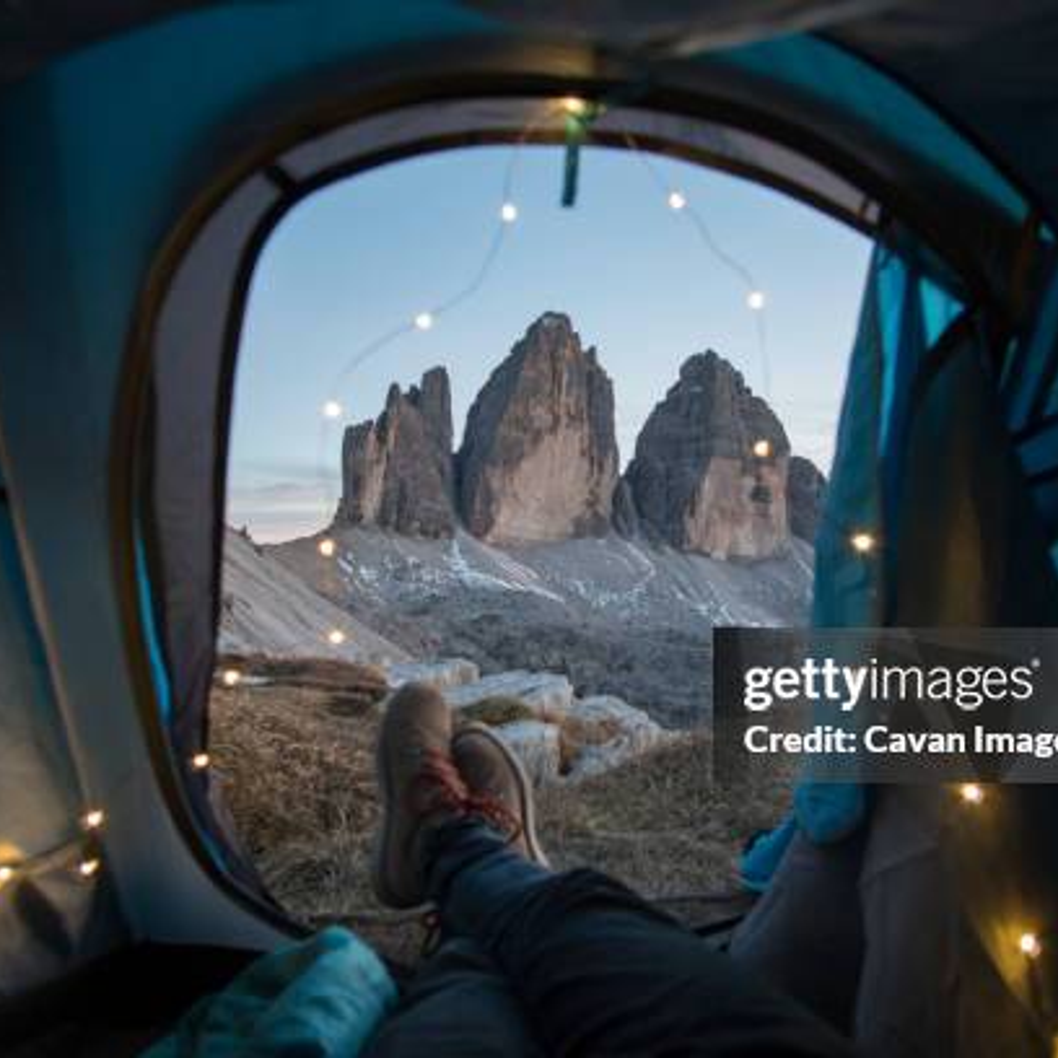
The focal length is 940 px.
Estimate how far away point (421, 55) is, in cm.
88.7
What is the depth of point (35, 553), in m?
0.899
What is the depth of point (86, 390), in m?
0.908
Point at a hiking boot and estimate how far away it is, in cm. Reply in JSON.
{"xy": [413, 789], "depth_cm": 113.1}
